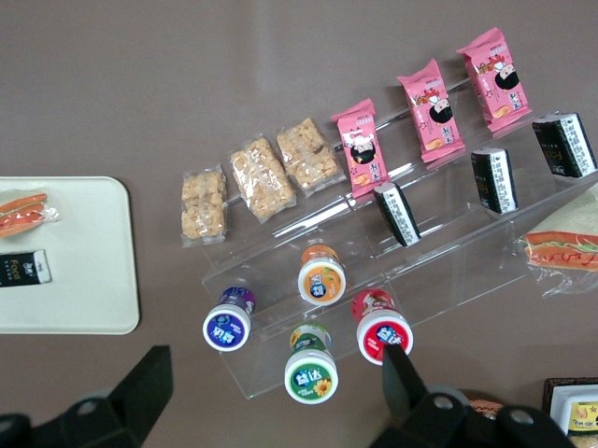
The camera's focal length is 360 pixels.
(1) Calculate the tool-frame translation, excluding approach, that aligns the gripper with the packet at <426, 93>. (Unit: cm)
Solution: 17.1 centimeters to the right and 18.4 centimeters up
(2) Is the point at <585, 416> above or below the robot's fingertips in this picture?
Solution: below
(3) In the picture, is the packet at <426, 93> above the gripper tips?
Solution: yes
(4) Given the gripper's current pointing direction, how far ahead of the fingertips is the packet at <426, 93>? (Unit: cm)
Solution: 34.5 centimeters
